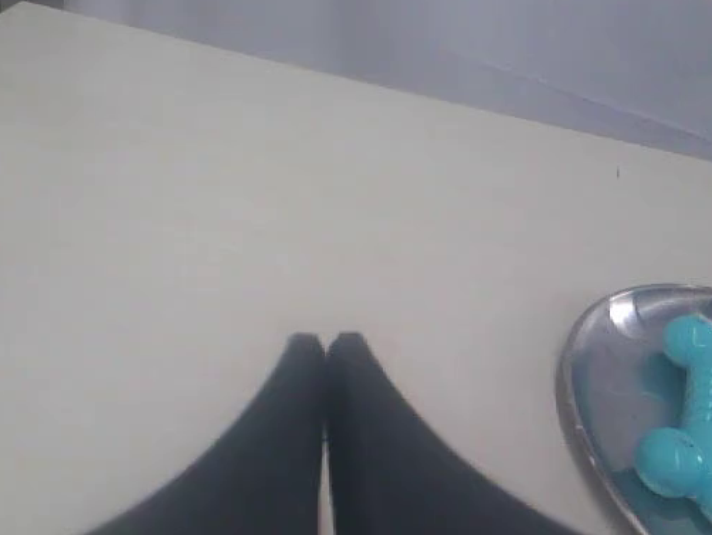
<question>Along the optical axis, what's the offset from pixel 253,383 to pixel 356,280? Answer in m.</question>
<answer>about 0.082 m</answer>
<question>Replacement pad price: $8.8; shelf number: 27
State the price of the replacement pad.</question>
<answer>$8.8</answer>
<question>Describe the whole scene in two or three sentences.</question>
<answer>A mostly bare, off-white table fills the view, with a pale grayish surface behind it. At the lower right, a round silver plate holding a turquoise bone-shaped object is partly cut off by the edge of the photo. The dark, blurry fingers of a gripper reach in from the bottom.</answer>
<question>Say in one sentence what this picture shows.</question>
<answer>A dark gripper is above a pale tabletop, with a turquoise bone-shaped object on a shiny metal plate at the right edge.</answer>
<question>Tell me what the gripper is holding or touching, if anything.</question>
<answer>Nothing visible</answer>
